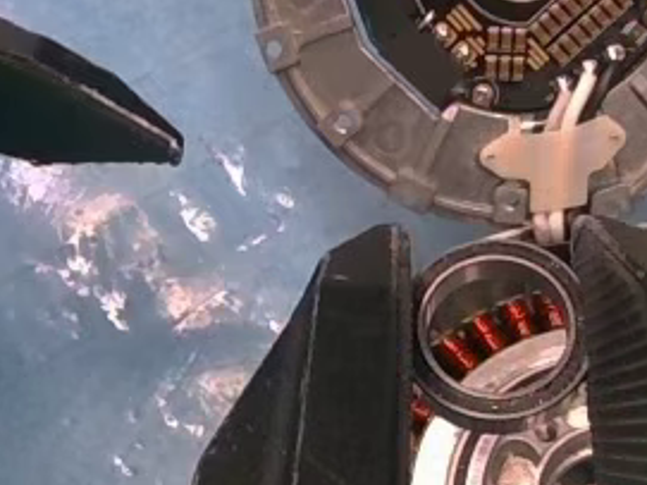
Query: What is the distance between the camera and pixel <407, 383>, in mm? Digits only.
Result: 76
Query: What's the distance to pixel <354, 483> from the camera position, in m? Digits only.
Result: 0.067
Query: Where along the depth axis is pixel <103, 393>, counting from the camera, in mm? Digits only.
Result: 198
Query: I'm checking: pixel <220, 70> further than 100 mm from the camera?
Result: Yes.
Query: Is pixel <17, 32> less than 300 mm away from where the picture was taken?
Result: Yes.
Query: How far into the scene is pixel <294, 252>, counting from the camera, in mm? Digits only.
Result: 209
